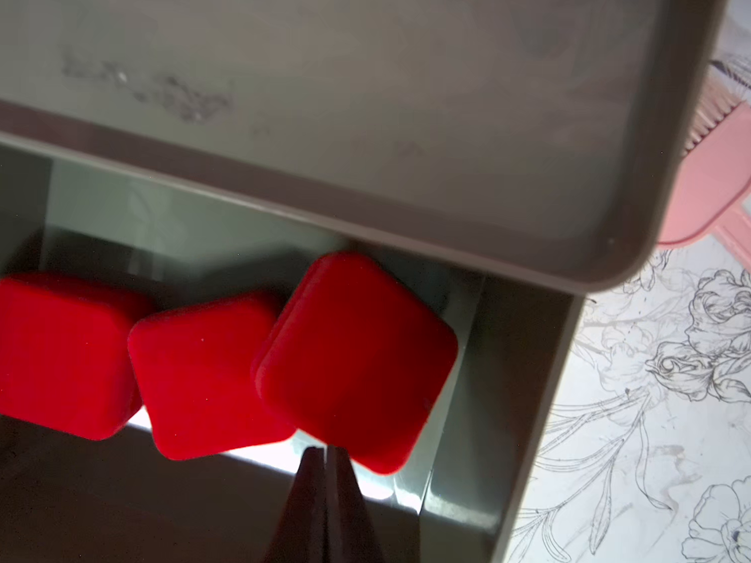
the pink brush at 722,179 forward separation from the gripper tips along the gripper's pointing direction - 7.9 in.
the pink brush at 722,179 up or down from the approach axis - Up.
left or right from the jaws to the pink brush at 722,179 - Right.
